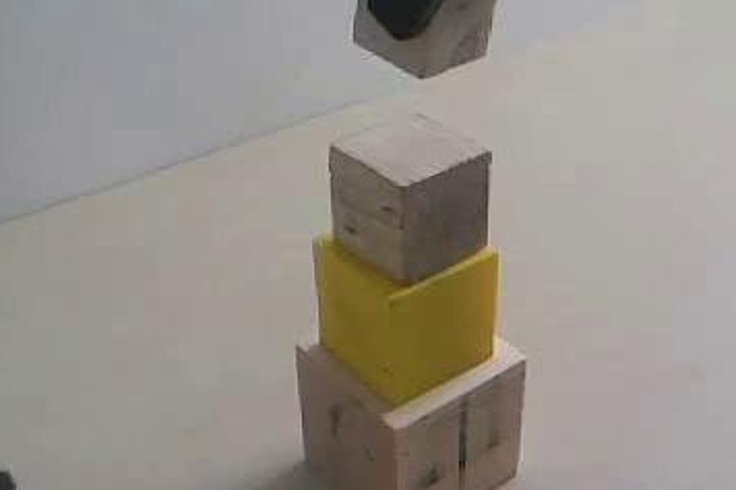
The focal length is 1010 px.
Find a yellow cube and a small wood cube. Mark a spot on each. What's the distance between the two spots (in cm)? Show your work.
Yellow cube: at (406, 338), depth: about 43.3 cm
Small wood cube: at (406, 174), depth: about 40.6 cm
Difference in the image plane: about 6.7 cm
Depth difference = 43.3 - 40.6 = 2.7 cm
Straight-line distance = sqrt(difference in the image plane^2 + depth difference^2) = sqrt(6.7^2 + 2.7^2) = 7.2 cm
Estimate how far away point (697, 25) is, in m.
1.016
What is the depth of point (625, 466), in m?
0.528
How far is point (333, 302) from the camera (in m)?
0.459
